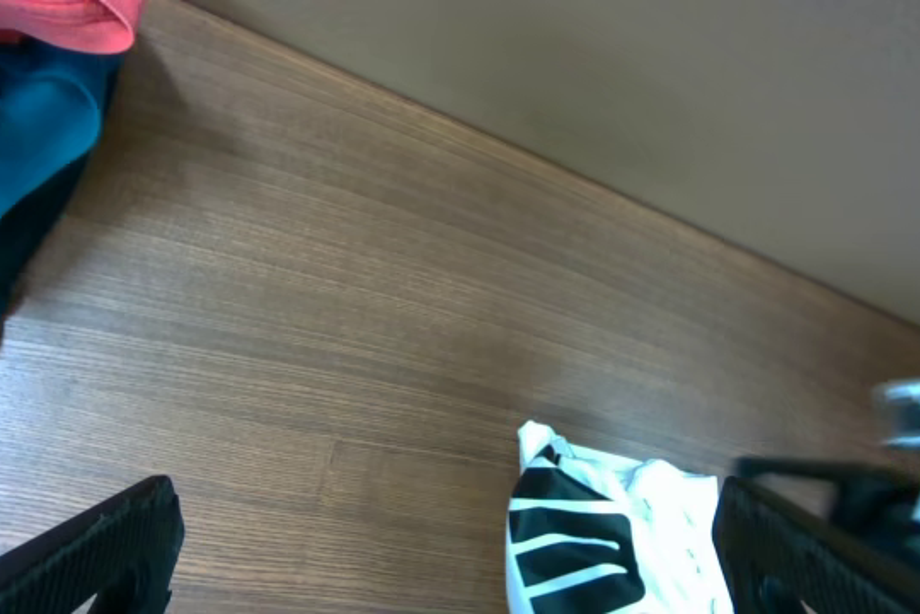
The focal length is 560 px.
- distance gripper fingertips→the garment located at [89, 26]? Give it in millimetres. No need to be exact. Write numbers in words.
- two hundred eighty millimetres
